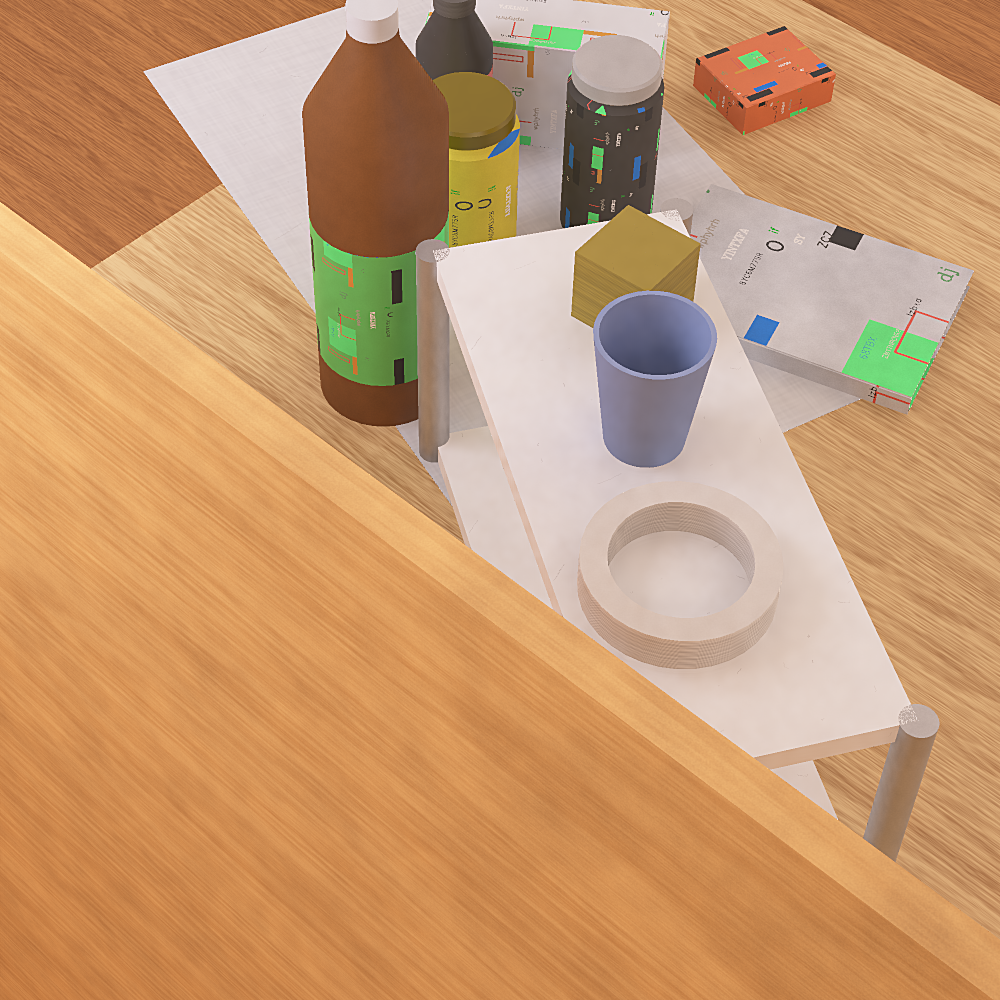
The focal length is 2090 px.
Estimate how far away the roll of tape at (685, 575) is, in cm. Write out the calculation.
Real span ≈ 10.4 cm
Endpoints: (578, 562), (780, 587)
Apparent span = √((780 − 578)² + (587 − 562)²) = 204 px
Distance from the camera = focal length × real span ÷ apparent span = 2090 × 10.4 ÷ 204 = 106.5 cm
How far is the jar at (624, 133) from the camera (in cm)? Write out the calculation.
Real span ≈ 6.5 cm
Endpoints: (565, 130), (659, 135)
Apparent span = √((659 − 565)² + (135 − 130)²) = 94 px
Distance from the camera = focal length × real span ÷ apparent span = 2090 × 6.5 ÷ 94 = 144.5 cm
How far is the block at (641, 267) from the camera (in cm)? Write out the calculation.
Real span ≈ 7.1 cm
Endpoints: (574, 264), (696, 271)
Apparent span = √((696 − 574)² + (271 − 264)²) = 122 px
Distance from the camera = focal length × real span ÷ apparent span = 2090 × 7.1 ÷ 122 = 121.6 cm
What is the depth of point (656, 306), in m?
1.12
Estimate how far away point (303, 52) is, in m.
1.66
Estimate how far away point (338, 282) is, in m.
1.31
